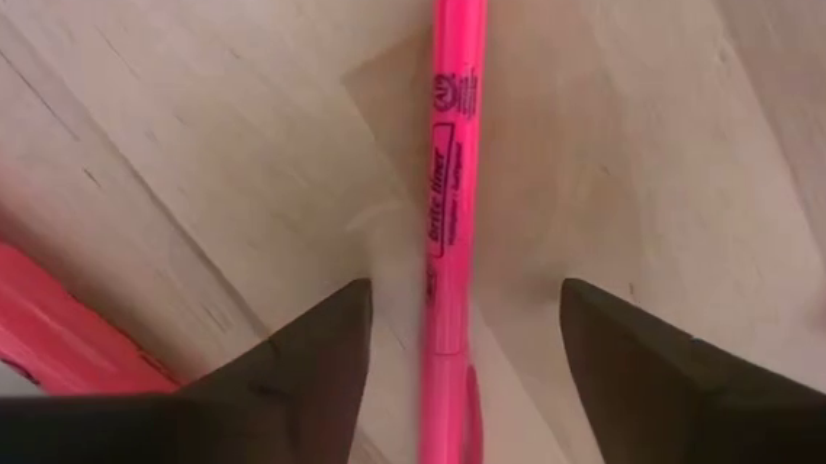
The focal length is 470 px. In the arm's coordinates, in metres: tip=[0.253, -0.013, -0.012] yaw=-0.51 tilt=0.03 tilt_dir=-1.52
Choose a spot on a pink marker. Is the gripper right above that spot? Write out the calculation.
Pink marker: at (453, 36)
Going straight down, the gripper lands at: (470, 298)
Gap right in the picture ≈ -0.005 m
Gap up in the picture ≈ 0.057 m
Picture right, in the arm's axes = (cos(yaw), sin(yaw)) = (cos(-0.51), sin(-0.51)) = (0.873, -0.488)
Picture up, in the arm's axes = (-sin(yaw), cos(yaw)) = (0.488, 0.873)
Move = gap right · picture right + gap up · picture up = -0.005 · (0.873, -0.488) + 0.057 · (0.488, 0.873) = (0.023, 0.052) m
Goal = tip + move = (0.253, -0.013) + (0.023, 0.052) = (0.276, 0.039) m
Length of the move = √(0.023² + 0.052²) = 0.057 m
Lined up (within 0.02 m)? 0.057 ≥ 0.02, so no
